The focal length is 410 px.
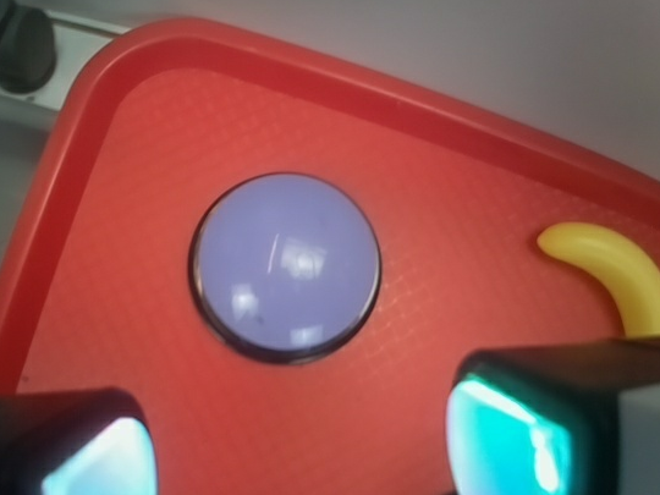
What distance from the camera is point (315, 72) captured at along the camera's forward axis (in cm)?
19.1

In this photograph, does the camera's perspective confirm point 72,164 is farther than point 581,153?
No

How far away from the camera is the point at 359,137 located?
7.94 inches

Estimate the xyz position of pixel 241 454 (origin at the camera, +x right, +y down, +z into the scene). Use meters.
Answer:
(-0.039, 0.092, 0.171)

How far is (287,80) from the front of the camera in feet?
0.639

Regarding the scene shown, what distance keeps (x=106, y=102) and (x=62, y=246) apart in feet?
0.229

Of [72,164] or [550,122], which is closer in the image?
[72,164]

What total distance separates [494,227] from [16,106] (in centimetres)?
24.8

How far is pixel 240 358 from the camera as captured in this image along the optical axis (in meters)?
0.177

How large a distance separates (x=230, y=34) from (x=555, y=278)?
198mm

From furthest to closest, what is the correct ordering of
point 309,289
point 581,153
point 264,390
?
point 581,153
point 264,390
point 309,289

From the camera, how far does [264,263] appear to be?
15.3 cm

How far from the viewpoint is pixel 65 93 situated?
0.634ft

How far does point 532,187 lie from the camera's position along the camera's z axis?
0.211 metres

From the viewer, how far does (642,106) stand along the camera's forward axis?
0.209m

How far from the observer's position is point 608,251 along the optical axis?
191 millimetres

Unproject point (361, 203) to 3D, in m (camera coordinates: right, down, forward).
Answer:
(0.015, -0.021, 0.196)

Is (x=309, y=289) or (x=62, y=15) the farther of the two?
(x=62, y=15)

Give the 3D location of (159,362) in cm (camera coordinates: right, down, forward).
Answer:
(-7.6, 5.1, 17.2)

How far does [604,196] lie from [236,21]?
20.8cm

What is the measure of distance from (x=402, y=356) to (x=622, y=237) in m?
0.120

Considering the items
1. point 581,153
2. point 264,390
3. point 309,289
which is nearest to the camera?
point 309,289

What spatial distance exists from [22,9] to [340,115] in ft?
0.514
